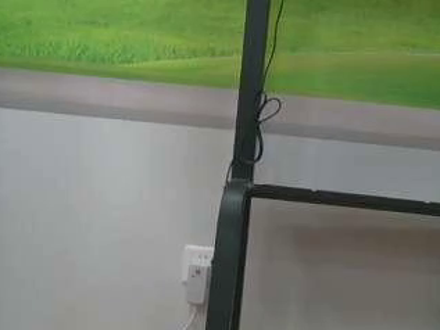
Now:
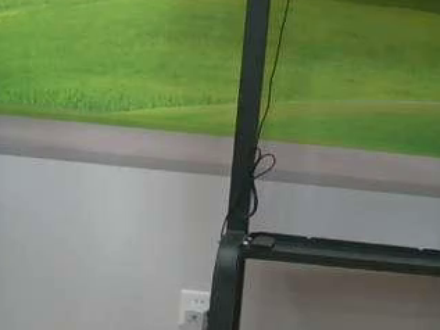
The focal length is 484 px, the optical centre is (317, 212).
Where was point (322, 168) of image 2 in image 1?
[327, 121]
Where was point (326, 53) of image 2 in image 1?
[332, 4]
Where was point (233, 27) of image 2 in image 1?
out of view
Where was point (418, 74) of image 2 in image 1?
[424, 25]
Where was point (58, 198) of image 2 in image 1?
[61, 153]
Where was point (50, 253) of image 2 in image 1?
[52, 208]
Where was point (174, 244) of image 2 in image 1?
[177, 199]
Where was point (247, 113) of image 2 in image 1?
[252, 58]
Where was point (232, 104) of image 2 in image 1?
[236, 56]
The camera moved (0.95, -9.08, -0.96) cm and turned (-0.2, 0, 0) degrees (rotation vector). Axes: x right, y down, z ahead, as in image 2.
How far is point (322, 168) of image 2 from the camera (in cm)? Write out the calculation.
Match in image 1: (327, 121)
Lens distortion: small
With the camera's turn undone = (327, 121) rotated by (0.2, 0, 0) degrees = (327, 119)
Shift in y = 119 - 168 = -49 px
Pixels from centre = 119 - 212 = -93 px
Depth = (focal length · move down - pixels from centre · move ahead) / shift = (484 · (-9.08) - (-93) · (-0.96)) / (-49) = (-4394.72 - 89.28) / (-49) = -4484 / (-49) = 91.5 cm
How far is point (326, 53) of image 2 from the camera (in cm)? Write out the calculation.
Match in image 1: (332, 4)
Lens distortion: small
With the camera's turn undone = (332, 4) rotated by (0.2, 0, 0) degrees = (332, 2)
Shift in y = 2 - 53 = -51 px
Pixels from centre = 2 - 212 = -210 px
Depth = (focal length · move down - pixels from centre · move ahead) / shift = (484 · (-9.08) - (-210) · (-0.96)) / (-51) = (-4394.72 - 201.6) / (-51) = -4596.32 / (-51) = 90.1 cm
